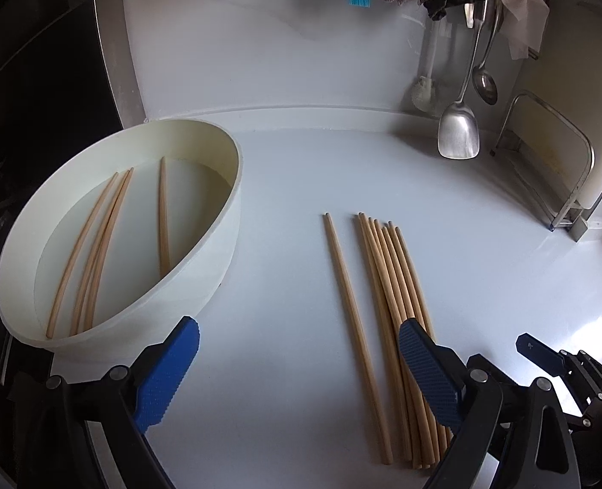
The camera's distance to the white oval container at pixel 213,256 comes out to 163 mm.
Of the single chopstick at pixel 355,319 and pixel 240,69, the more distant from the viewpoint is pixel 240,69.
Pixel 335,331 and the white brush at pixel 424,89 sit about 396 mm from each other.
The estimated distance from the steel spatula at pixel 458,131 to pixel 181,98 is 444 mm.
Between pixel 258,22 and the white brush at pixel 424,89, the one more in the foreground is pixel 258,22.
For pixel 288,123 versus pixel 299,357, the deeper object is pixel 288,123.
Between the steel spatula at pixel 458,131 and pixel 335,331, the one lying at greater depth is the steel spatula at pixel 458,131.
